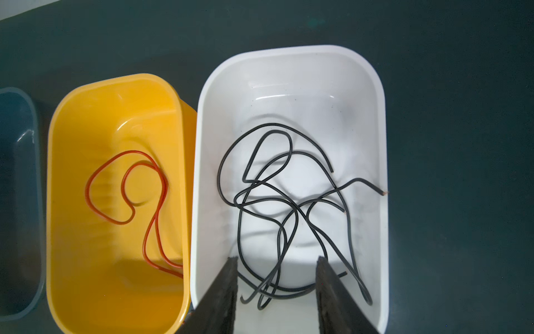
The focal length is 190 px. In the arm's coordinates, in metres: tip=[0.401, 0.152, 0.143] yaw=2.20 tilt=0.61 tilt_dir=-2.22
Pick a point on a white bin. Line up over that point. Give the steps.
White bin: at (288, 50)
Where the gripper would land: (293, 222)
Gap right in the image ≈ 0.002 m
Gap up in the image ≈ 0.158 m
Image right, in the arm's axes = (cos(yaw), sin(yaw)) = (cos(2.20), sin(2.20)) = (-0.589, 0.808)
Image up, in the arm's axes = (-sin(yaw), cos(yaw)) = (-0.808, -0.589)
Move = gap right × image right + gap up × image up = 0.002 × (-0.589, 0.808) + 0.158 × (-0.808, -0.589) = (-0.129, -0.091) m
New position = tip + move = (0.401, 0.152) + (-0.129, -0.091) = (0.272, 0.061) m
Length of the move = √((-0.129)² + (-0.091)²) = 0.158 m
Already lined up (within 0.02 m)? 0.158 ≥ 0.02, so no
